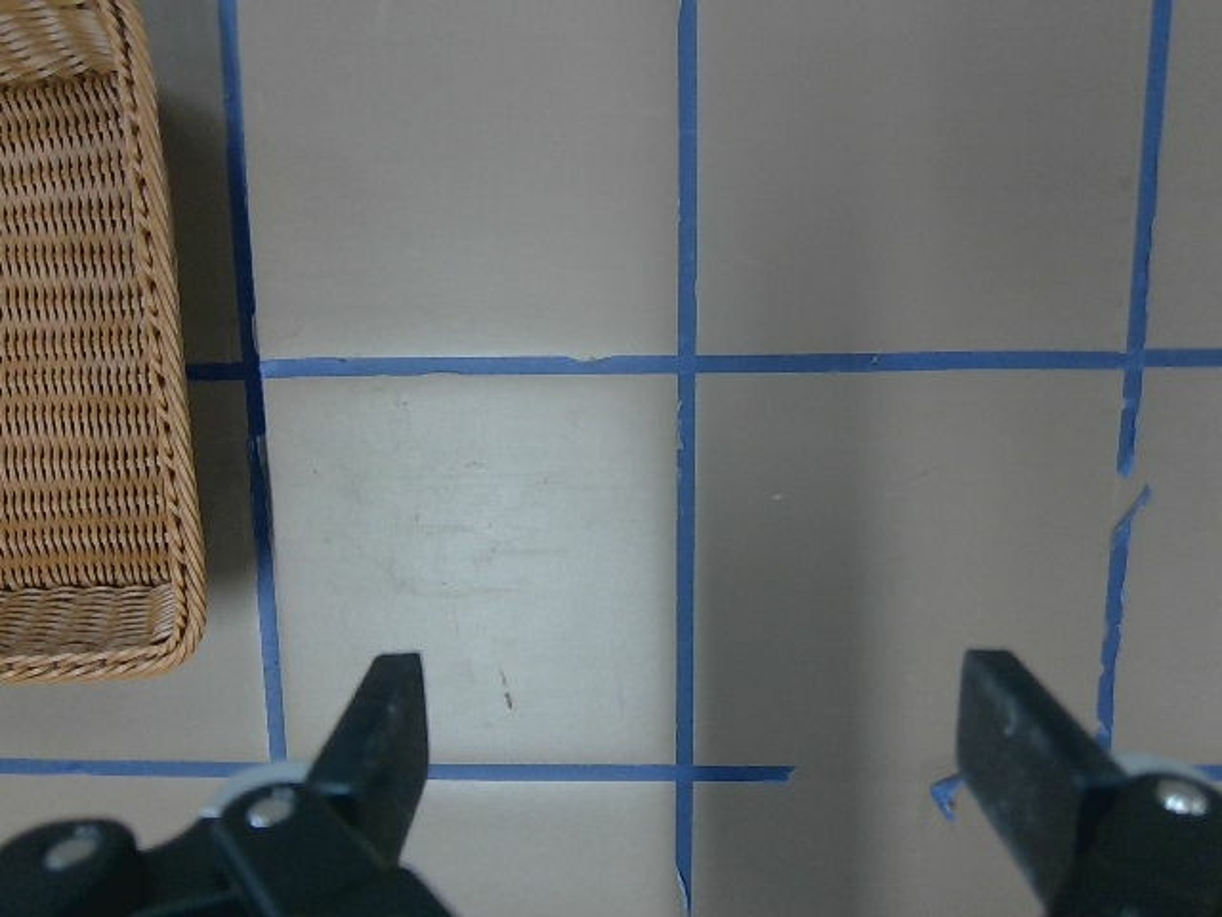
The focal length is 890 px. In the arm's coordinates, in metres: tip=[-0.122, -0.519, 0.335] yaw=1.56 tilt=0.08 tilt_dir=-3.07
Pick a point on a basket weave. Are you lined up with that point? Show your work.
Basket weave: pixel (100, 516)
Going straight down, the gripper lands at: (666, 450)
Gap right in the picture ≈ -0.307 m
Gap up in the picture ≈ -0.028 m
Picture right, in the arm's axes = (cos(yaw), sin(yaw)) = (cos(1.56), sin(1.56)) = (0.011, 1.000)
Picture up, in the arm's axes = (-sin(yaw), cos(yaw)) = (-1.000, 0.011)
Move = gap right × picture right + gap up × picture up = -0.307 × (0.011, 1.000) + (-0.028) × (-1.000, 0.011) = (0.025, -0.307) m
New position = tip + move = (-0.122, -0.519) + (0.025, -0.307) = (-0.097, -0.826) m
Distance to move = √(0.025² + (-0.307)²) = 0.308 m
Lined up (within 0.02 m)? 0.308 ≥ 0.02, so no
